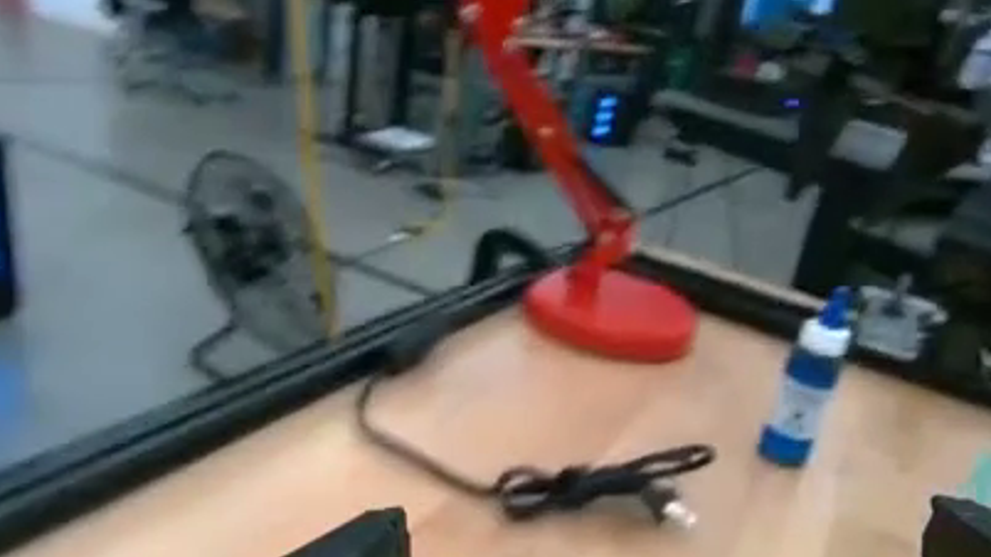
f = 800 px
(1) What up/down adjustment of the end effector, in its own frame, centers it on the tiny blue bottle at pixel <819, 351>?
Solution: 10.0 centimetres down
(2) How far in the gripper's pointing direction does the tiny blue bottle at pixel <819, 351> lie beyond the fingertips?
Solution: 38.9 centimetres
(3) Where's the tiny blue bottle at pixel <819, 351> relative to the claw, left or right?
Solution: right
